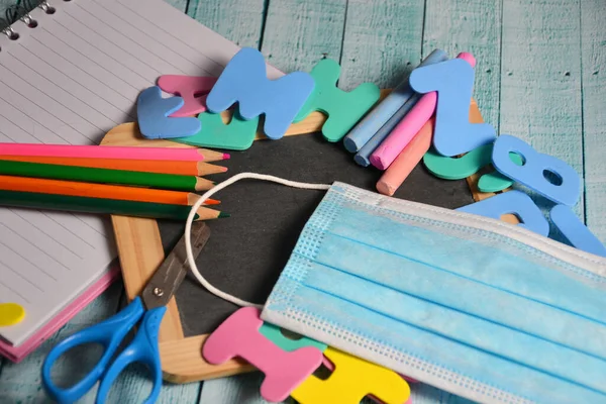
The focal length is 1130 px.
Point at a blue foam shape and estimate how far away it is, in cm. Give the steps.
Pixel: (261, 92)
Opposite edges: (217, 80), (303, 104)
Size in the image = √((303 − 217)² + (104 − 80)²) = 89 px
True size ≈ 5.6 cm
Depth = focal length × true size / size in the image = 1130 × 5.6 / 89 = 71.1 cm
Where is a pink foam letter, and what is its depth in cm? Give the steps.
Pixel: (188, 92)
Opposite edges: (158, 81), (205, 98)
Size in the image = √((205 − 158)² + (98 − 81)²) = 50 px
True size ≈ 3.3 cm
Depth = focal length × true size / size in the image = 1130 × 3.3 / 50 = 74.6 cm
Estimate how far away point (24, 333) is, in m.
0.639
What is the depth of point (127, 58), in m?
0.755
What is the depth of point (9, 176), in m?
0.670
